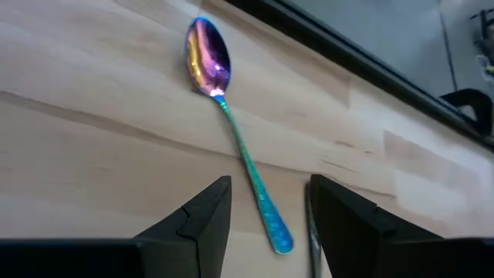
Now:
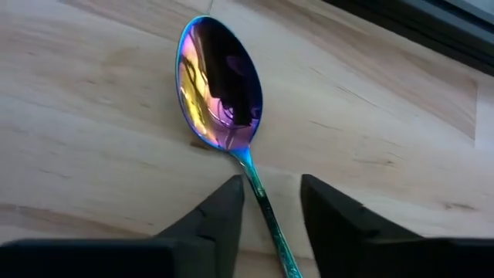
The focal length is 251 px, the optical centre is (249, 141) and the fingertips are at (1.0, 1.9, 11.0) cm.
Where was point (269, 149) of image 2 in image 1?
[236, 99]
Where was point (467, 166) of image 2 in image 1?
[346, 122]
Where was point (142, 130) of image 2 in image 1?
[162, 79]
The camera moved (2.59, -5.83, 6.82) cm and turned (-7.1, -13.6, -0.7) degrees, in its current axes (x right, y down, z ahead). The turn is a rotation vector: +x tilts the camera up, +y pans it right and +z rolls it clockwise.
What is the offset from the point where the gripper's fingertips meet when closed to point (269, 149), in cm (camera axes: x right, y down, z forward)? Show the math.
In image 1: (236, 99)
Lens distortion: small
Corrected for the turn = (236, 99) rotated by (7.1, 13.6, 0.7) degrees = (297, 65)
Parallax in y = 65 − 149 = -84 px
Pixels from centre = 65 − 141 = -76 px
Depth = (focal length × move down − pixels from centre × move ahead) ÷ parallax = (251 × (-5.83) − (-76) × 6.82) ÷ (-84) = (-1463.33 − (-518.32)) ÷ (-84) = -945.01 ÷ (-84) = 11.3 cm
Right of the camera = (x − centre x) × depth ÷ focal length = (269 − 249) × 11.3 ÷ 251 = 0.9 cm
Down from the camera = (y − centre y) × depth ÷ focal length = (149 − 141) × 11.3 ÷ 251 = 0.4 cm
From the fingertips = (right, down, depth) − fingertips = (0.9, 0.4, 11.3) − (1.0, 1.9, 11.0) = (-0.1, -1.5, 0.3) cm
Would closing now pinch that exact spot? maybe
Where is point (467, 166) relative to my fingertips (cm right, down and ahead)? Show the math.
In image 1: (346, 122)
Lens distortion: small
Corrected for the turn = (346, 122) rotated by (7.1, 13.6, 0.7) degrees = (426, 87)
Parallax in y = 87 − 166 = -79 px
Pixels from centre = 87 − 141 = -54 px
Depth = (focal length × move down − pixels from centre × move ahead) ÷ parallax = (251 × (-5.83) − (-54) × 6.82) ÷ (-79) = (-1463.33 − (-368.28)) ÷ (-79) = -1095.05 ÷ (-79) = 13.9 cm
Right of the camera ≈ 12.3 cm
Down from the camera ≈ 1.4 cm
From the fingertips = (right, down, depth) − fingertips = (12.3, 1.4, 13.9) − (1.0, 1.9, 11.0) = (11.3, -0.5, 2.9) cm
Would closing now pinch that exact spot? no
